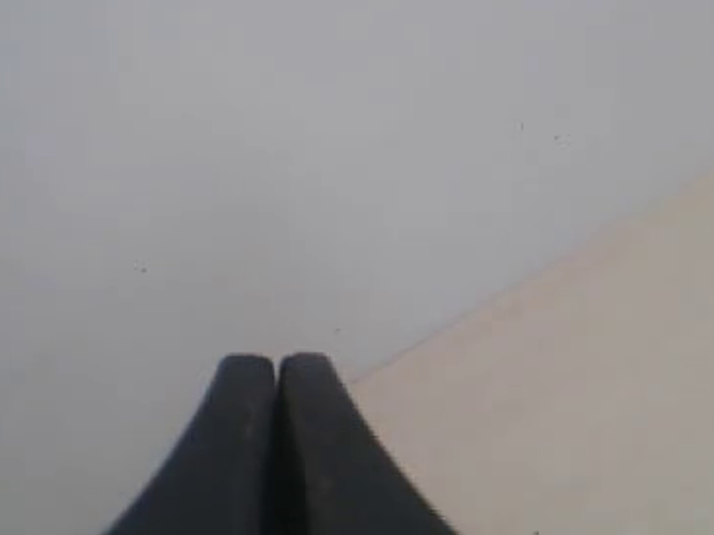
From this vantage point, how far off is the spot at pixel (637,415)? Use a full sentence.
As far as I can tell, the spot at pixel (637,415) is 0.532 m from the camera.
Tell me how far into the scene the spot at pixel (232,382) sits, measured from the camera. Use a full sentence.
Looking through the camera, the spot at pixel (232,382) is about 0.109 m away.
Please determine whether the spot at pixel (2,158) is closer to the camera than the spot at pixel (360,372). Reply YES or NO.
YES.
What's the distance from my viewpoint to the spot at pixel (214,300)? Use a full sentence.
Along the camera's viewing axis, the spot at pixel (214,300) is 0.686 m out.
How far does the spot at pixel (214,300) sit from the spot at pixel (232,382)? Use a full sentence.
The 3D distance between the spot at pixel (232,382) and the spot at pixel (214,300) comes to 0.583 m.
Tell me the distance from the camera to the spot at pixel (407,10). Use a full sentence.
The camera is separated from the spot at pixel (407,10) by 0.629 m.
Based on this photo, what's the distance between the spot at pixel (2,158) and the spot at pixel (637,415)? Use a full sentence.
distance from the spot at pixel (2,158) to the spot at pixel (637,415) is roughly 0.390 m
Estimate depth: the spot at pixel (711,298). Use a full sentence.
The camera sees the spot at pixel (711,298) at a depth of 0.581 m.
